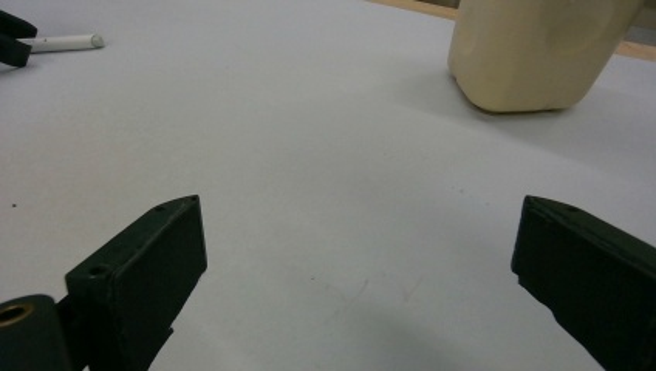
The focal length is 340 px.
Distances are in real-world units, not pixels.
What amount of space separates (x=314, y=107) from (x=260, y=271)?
13.8 cm

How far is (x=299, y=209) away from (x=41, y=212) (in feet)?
0.476

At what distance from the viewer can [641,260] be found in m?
0.062

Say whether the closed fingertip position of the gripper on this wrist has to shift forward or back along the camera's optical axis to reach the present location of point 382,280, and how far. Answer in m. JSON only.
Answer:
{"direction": "forward", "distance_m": 0.040}

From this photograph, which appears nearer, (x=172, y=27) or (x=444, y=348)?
(x=444, y=348)

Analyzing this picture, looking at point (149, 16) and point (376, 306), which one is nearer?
point (376, 306)

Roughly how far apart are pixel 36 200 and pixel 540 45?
0.307 m

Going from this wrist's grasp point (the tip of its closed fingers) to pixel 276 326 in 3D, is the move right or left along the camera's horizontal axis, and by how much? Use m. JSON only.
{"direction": "left", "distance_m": 0.030}

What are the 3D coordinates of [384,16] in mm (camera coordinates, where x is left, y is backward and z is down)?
(-64, -373, -189)

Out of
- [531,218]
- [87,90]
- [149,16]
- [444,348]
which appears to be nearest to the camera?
[531,218]

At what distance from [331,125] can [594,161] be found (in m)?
0.165

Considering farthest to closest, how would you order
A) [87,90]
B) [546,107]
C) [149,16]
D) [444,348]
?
[149,16]
[87,90]
[546,107]
[444,348]

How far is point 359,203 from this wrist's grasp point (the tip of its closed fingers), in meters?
0.073

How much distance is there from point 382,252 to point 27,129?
0.270m

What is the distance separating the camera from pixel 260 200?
18.9 cm

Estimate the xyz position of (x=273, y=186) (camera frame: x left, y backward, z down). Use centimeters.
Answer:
(3.2, -19.6, 0.1)

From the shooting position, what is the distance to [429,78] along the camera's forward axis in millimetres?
277

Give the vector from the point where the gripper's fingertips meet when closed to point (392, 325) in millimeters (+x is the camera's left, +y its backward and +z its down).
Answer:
(-18, -26, 51)

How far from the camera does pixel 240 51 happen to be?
12.65 inches

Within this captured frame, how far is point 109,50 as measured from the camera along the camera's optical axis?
0.334m

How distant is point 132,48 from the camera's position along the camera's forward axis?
0.334 metres

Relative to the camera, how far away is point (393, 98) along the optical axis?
25.8cm

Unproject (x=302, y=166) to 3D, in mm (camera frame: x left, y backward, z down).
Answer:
(15, -207, -12)

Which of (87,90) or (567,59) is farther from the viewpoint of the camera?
(87,90)

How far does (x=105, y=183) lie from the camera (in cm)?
20.2

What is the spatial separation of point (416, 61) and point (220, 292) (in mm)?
250

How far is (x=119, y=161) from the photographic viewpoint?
8.49 inches
